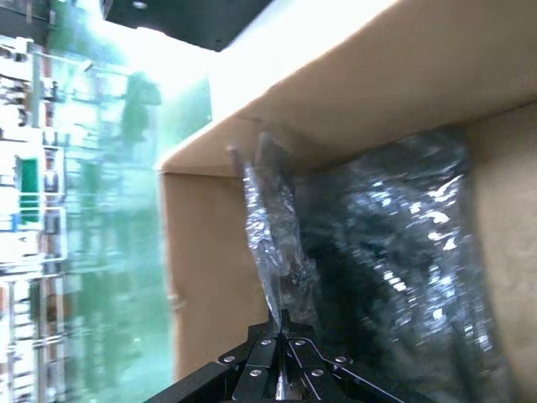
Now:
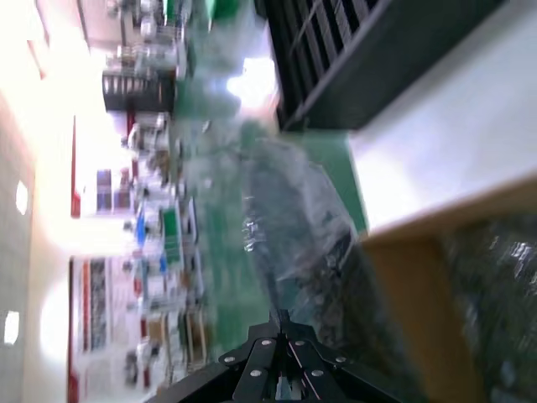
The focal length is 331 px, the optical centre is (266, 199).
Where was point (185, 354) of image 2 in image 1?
[35, 327]
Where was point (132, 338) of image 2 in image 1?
out of view
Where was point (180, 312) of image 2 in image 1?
[33, 280]
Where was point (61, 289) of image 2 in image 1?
out of view
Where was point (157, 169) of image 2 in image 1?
[13, 105]
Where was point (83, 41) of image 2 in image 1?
out of view
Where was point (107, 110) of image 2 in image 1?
out of view
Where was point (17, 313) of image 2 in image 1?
out of view
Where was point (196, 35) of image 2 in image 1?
out of view
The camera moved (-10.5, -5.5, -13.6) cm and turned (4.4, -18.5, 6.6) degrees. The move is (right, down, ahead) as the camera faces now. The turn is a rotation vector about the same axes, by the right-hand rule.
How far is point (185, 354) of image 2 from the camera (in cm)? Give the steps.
Same point in image 1: (35, 327)
Lens distortion: small
Corrected for the turn = (35, 327) rotated by (-4.4, 18.5, -6.6) degrees = (179, 354)
Parallax in x = 179 − 185 = -6 px, too small to triangulate
Depth by eye ≈ 616.0 cm
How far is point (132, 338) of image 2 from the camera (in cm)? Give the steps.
Same point in image 1: out of view, so can't triangulate
Depth by eye ≈ 683.6 cm
